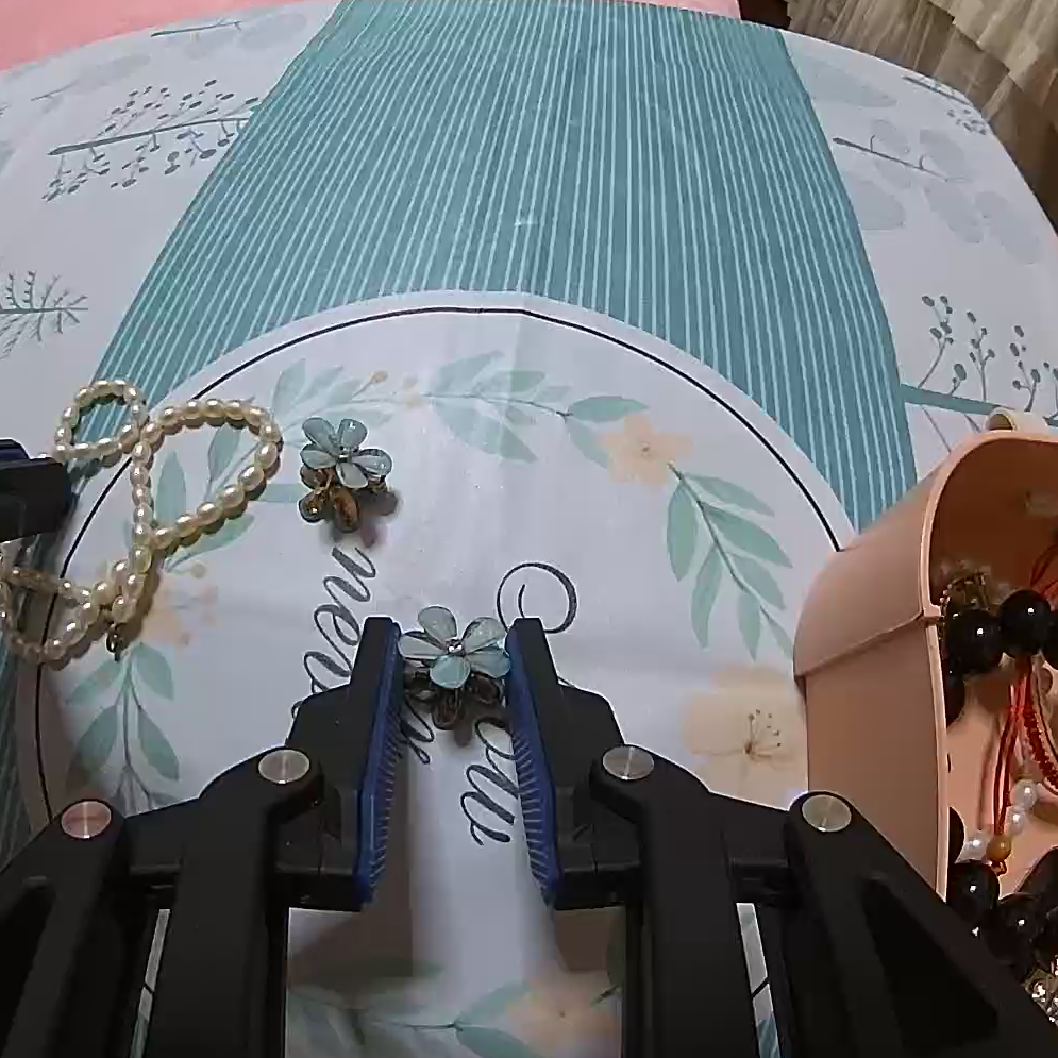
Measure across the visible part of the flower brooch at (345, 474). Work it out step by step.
Real size ≈ 2.6 cm
Edge pixels: (343, 530), (348, 418)
Apparent size = √((348 - 343)² + (530 - 418)²) = 112 px
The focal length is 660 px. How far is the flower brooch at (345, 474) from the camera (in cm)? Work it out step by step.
Depth = focal length × real size / apparent size = 660 × 2.6 / 112 = 15.3 cm
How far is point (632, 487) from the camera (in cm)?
15.1
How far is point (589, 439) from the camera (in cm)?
15.7
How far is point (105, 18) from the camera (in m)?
0.68
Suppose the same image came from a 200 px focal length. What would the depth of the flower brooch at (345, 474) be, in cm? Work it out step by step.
Depth = focal length × real size / apparent size = 200 × 2.6 / 112 = 4.6 cm
